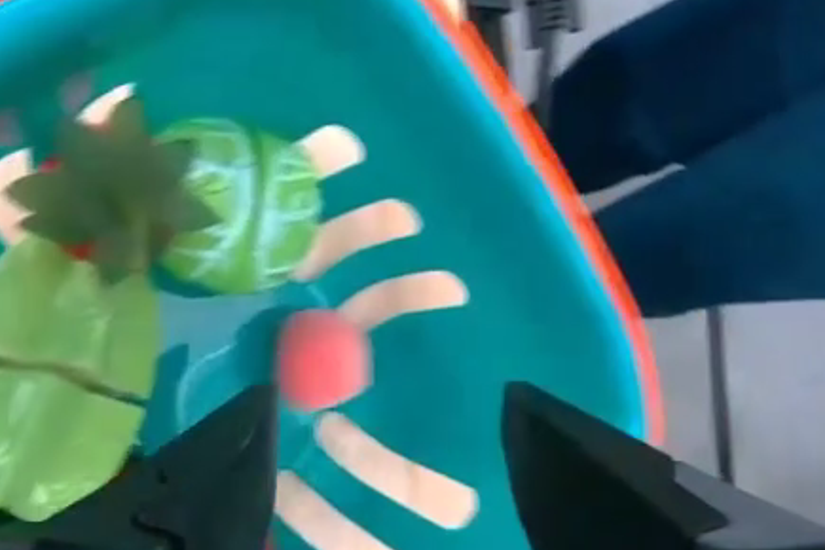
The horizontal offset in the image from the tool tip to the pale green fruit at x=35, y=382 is 8.0 centimetres to the left.
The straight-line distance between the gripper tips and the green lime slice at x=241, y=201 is 7.3 centimetres.
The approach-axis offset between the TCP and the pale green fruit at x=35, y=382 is 2.7 centimetres.
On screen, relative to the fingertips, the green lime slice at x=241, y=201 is higher.
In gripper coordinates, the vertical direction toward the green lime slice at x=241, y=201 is up.
